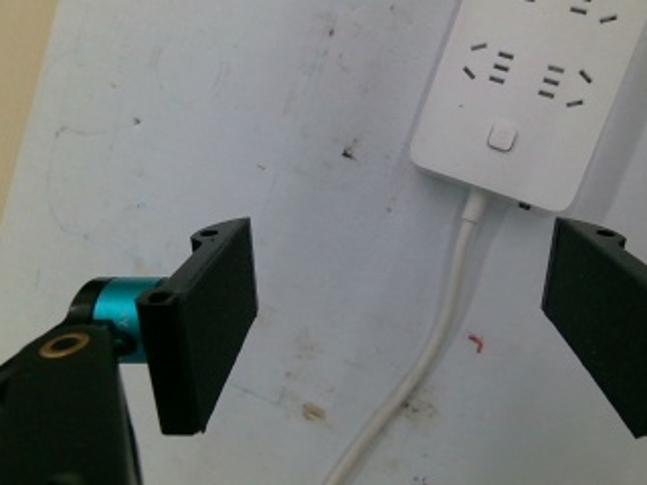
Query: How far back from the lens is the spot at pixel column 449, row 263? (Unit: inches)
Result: 10
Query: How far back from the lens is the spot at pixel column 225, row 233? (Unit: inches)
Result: 4
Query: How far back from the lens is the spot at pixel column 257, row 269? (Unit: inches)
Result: 11
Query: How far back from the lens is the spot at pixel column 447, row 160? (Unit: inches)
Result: 9
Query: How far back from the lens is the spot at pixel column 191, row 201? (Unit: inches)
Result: 12
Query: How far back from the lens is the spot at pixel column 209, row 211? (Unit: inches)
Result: 12
